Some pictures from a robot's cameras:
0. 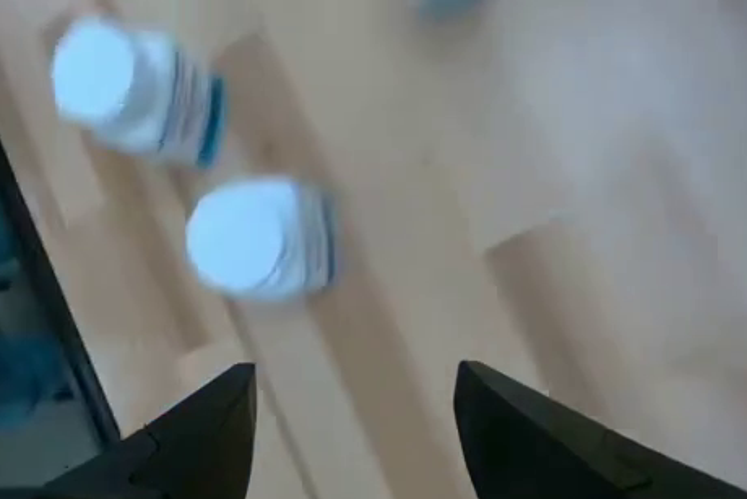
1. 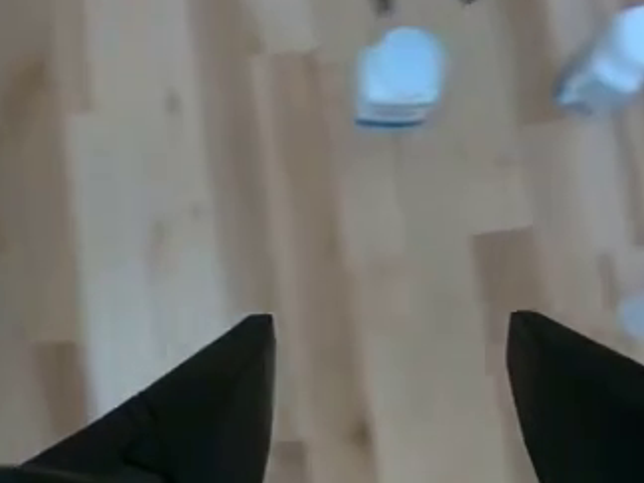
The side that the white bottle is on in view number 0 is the left.
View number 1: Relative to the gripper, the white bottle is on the right.
